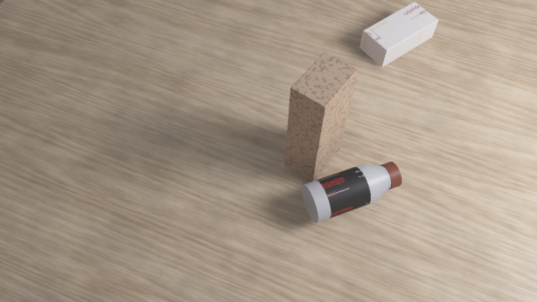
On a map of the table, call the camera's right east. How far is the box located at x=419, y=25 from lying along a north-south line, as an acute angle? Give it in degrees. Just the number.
52
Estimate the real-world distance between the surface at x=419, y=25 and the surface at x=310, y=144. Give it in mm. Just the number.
281
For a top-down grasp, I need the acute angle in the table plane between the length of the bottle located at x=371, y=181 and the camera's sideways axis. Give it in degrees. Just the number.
22
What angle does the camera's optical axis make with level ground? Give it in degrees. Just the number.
57
